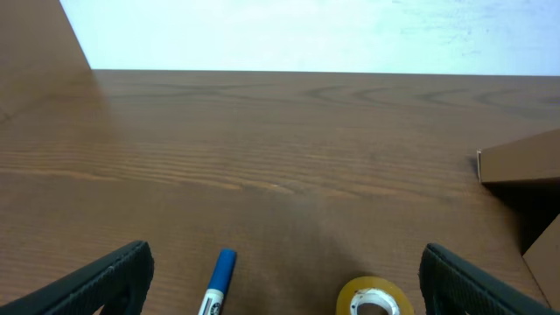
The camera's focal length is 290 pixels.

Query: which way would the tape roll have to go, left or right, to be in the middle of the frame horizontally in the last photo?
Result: left
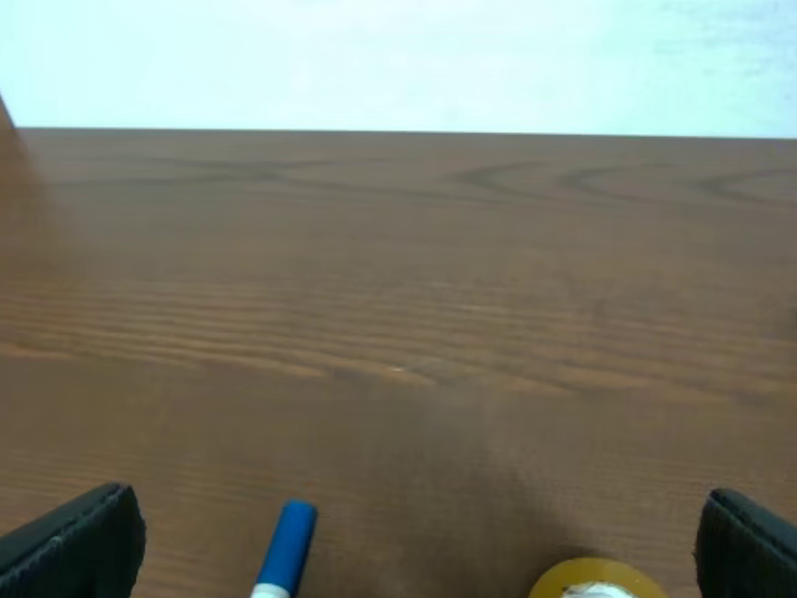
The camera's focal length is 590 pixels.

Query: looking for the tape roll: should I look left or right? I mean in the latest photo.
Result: right
